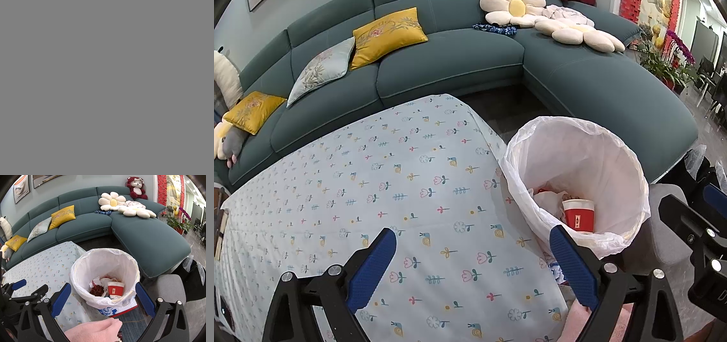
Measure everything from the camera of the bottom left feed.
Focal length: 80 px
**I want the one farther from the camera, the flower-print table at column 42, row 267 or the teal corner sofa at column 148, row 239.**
the teal corner sofa

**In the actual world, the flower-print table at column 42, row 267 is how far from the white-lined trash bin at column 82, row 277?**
0.272 meters

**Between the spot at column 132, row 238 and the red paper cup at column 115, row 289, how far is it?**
0.396 meters

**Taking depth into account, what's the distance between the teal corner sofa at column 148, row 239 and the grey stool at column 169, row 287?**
0.380 meters

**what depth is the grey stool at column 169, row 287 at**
0.374 meters

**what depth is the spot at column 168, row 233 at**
0.530 meters

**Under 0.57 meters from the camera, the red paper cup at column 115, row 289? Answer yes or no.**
yes

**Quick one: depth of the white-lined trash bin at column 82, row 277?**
0.348 meters

